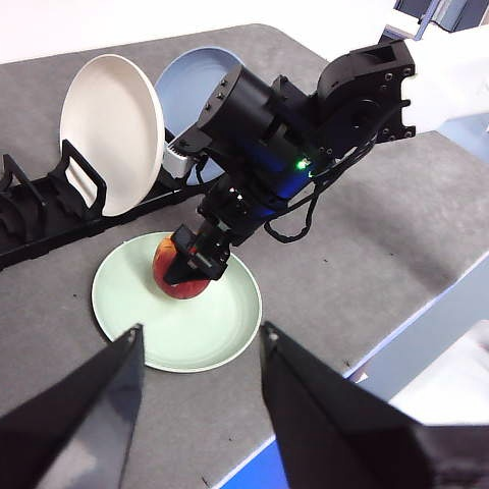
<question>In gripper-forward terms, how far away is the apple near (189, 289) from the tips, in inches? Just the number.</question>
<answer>13.8</answer>
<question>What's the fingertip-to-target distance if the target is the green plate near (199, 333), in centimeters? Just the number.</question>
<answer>40.9</answer>
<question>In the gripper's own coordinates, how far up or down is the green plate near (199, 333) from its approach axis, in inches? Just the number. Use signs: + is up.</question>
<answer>-8.3</answer>
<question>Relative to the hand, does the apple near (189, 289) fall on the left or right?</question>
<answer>left</answer>
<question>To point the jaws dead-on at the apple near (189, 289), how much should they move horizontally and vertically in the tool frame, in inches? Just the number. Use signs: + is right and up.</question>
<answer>[-0.6, -6.1]</answer>
